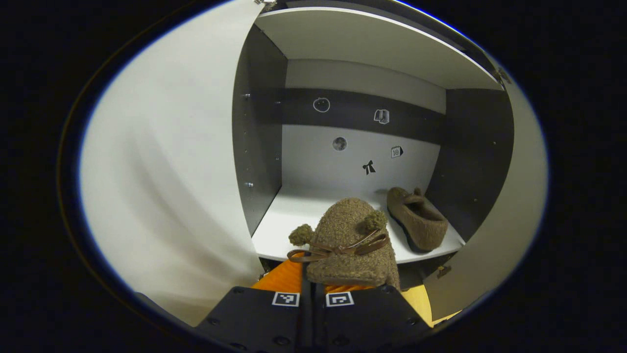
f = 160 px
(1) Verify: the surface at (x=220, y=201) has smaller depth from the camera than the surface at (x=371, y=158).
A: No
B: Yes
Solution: B
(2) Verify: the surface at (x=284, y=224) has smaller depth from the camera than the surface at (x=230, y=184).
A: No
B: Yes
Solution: A
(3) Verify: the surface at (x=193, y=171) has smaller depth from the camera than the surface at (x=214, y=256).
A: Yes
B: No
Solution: A
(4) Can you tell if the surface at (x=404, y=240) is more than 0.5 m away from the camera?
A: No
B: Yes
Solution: A
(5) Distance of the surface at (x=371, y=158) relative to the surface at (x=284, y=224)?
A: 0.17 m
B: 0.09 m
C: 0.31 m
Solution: C
